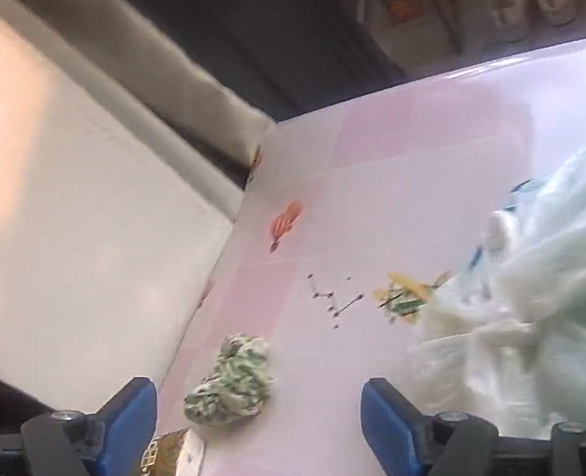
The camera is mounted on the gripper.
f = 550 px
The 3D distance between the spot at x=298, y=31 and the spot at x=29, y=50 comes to 18.8 inches.
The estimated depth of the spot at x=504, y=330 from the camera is 9.8 inches.
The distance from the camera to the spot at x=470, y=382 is 9.8 inches.
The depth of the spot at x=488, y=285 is 11.2 inches.
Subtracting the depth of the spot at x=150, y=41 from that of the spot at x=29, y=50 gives -3.5 inches.
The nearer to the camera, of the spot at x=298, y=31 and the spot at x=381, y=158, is the spot at x=381, y=158.
